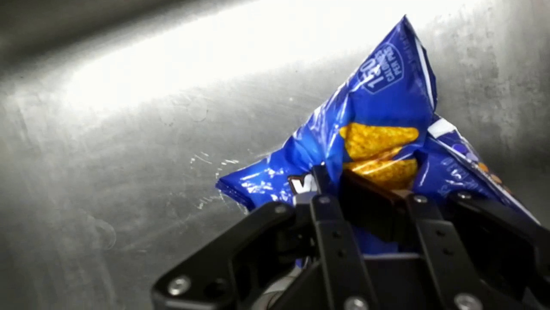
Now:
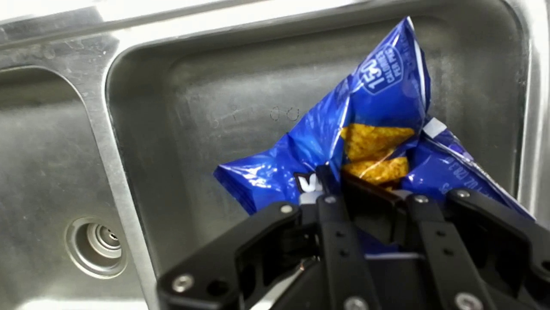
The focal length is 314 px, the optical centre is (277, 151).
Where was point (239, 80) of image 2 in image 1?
[98, 59]
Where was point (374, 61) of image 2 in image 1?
moved
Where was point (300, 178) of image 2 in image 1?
moved
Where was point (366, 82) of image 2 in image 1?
moved
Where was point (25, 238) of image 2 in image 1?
out of view
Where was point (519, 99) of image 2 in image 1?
out of view
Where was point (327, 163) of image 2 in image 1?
moved
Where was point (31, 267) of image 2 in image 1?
out of view
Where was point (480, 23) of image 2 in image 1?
out of view
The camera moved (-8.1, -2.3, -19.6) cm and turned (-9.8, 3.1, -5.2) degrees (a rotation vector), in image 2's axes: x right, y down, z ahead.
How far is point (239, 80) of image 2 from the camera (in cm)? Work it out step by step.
Same point in image 1: (98, 59)
Lens distortion: small
With the camera's turn undone = (98, 59) rotated by (9.8, -3.1, 5.2) degrees = (73, -26)
Disparity in x = 73 − 239 = -166 px
Pixels from centre = 73 − 277 = -204 px
Depth = (focal length × move right − pixels from centre × move ahead) / disparity = (314 × (-8.1) − (-204) × (-19.6)) / (-166) = (-2543.4 − 3998.4) / (-166) = -6541.8 / (-166) = 39.4 cm
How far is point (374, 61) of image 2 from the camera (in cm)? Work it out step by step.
Same point in image 1: it moved, so can't triangulate
Depth by eye ≈ 14.5 cm
